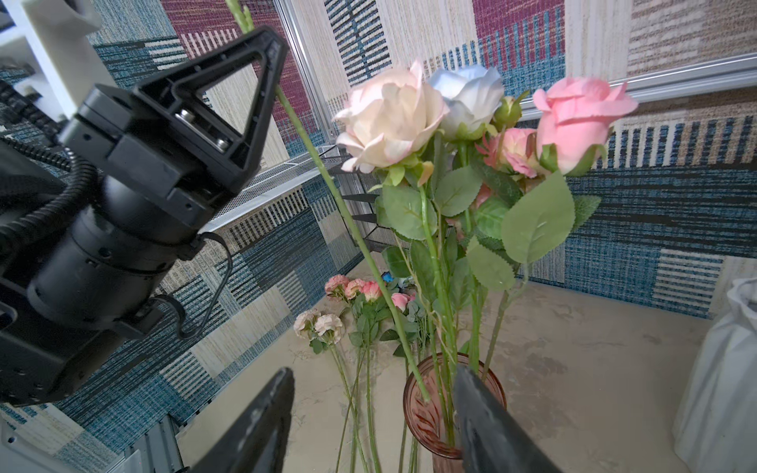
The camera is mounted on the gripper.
**Question:** In the picture, is moving to the pink rose at 579,104 from the centre a move towards or away from the left edge?
**Answer:** Away from

**Question:** If one arm comes in from the left edge of the photo and another from the right, which arm is nearer to the pink rose at 579,104, left or right?
**Answer:** Right

